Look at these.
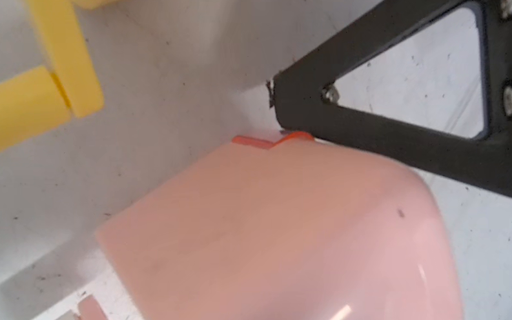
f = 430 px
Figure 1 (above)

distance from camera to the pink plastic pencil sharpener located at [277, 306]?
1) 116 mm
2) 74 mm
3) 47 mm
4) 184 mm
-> 2)
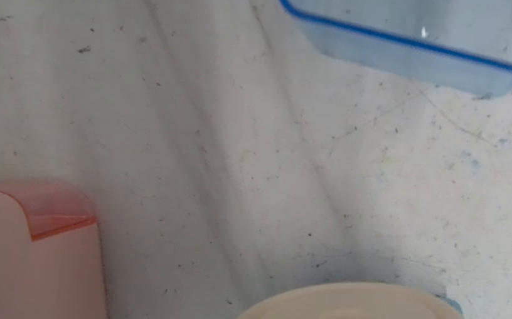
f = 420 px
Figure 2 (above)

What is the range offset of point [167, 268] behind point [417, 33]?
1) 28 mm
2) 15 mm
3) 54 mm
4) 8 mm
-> 1)
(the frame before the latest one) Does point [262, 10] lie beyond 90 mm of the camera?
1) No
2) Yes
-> 2)
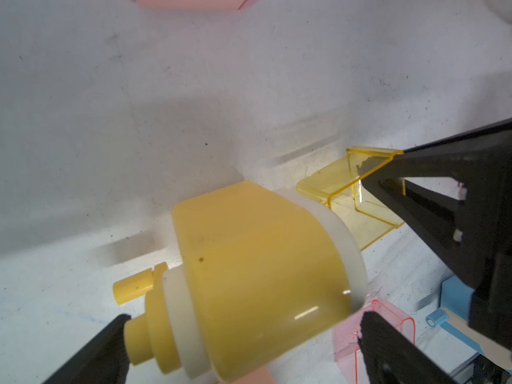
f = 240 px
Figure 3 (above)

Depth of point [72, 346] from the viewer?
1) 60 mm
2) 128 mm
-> 2)
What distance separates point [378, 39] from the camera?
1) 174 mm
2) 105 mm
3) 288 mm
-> 1)
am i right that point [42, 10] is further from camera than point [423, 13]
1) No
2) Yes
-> 1)
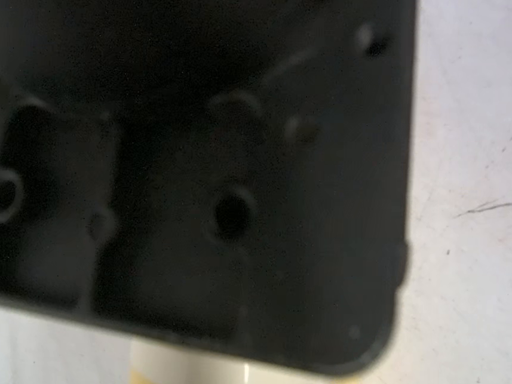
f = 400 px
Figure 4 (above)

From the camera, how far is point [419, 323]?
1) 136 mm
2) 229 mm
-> 1)
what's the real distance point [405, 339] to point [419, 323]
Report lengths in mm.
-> 6 mm
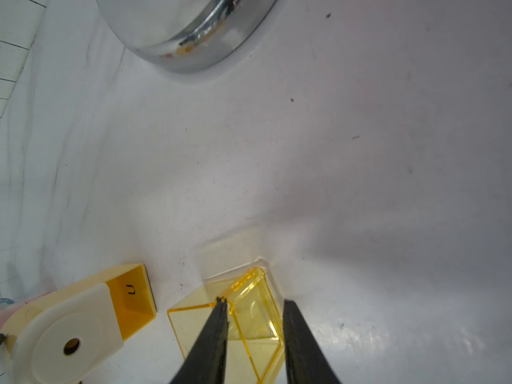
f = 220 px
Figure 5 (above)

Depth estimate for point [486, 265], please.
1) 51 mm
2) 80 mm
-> 2)
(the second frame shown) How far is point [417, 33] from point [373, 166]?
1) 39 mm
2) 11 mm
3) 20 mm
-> 1)
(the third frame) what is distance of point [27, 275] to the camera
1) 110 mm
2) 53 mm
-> 1)
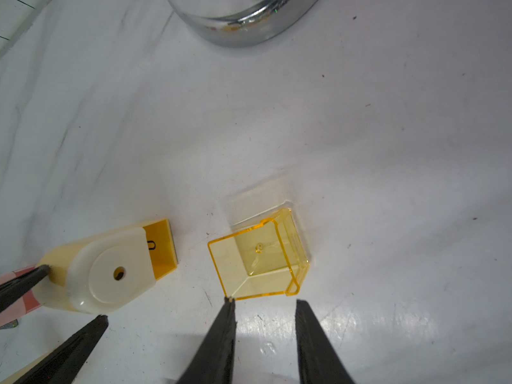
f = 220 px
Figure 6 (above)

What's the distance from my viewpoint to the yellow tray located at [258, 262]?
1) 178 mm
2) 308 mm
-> 1)
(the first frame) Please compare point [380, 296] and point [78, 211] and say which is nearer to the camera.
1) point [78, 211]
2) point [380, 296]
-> 2)
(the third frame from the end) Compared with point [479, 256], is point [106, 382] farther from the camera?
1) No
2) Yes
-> 2)
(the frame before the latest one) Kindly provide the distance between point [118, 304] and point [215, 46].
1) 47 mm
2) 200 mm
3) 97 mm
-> 2)
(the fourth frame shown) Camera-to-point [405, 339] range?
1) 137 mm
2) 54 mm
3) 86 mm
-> 1)
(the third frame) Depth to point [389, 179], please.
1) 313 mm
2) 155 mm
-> 2)
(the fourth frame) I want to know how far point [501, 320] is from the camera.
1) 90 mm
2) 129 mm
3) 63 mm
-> 2)
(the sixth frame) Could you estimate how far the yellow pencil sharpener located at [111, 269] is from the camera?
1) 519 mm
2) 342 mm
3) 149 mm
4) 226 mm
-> 3)
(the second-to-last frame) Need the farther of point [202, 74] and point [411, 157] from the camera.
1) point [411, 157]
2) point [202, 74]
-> 2)
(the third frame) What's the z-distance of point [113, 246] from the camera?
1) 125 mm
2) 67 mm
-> 1)
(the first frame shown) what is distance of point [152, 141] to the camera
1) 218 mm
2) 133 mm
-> 2)
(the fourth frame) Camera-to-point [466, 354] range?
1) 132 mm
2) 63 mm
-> 1)
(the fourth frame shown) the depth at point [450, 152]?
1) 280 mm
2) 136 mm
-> 2)
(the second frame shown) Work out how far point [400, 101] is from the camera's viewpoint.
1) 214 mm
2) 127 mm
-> 2)
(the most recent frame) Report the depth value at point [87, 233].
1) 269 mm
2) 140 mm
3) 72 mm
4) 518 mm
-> 1)
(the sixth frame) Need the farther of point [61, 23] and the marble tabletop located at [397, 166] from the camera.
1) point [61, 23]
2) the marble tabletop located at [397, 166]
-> 1)
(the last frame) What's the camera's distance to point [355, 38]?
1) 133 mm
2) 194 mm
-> 1)
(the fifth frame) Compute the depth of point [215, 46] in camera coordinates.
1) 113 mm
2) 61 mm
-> 1)
